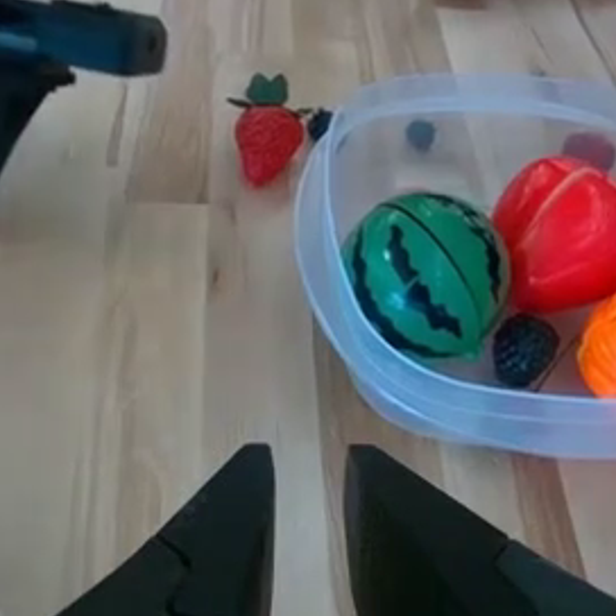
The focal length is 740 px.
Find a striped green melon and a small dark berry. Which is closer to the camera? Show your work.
Striped green melon: at (426, 266), depth ≈ 23.8 cm
Small dark berry: at (524, 345), depth ≈ 26.6 cm
Comparison: 23.8 < 26.6
Closer to the camera: striped green melon
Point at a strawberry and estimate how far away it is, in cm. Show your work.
Position in the image: (272, 125)
Edge pixels: (257, 75), (279, 174)
Span in pixels = √((279 - 257)² + (174 - 75)²) = 101 px
Actual span ≈ 4.9 cm
Distance = focal length × actual span / span in pixels = 740 × 4.9 / 101 = 35.9 cm
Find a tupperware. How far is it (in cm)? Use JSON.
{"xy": [503, 118], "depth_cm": 34.1}
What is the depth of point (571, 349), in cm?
28.3
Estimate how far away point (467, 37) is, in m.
0.422
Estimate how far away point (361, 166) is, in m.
0.350
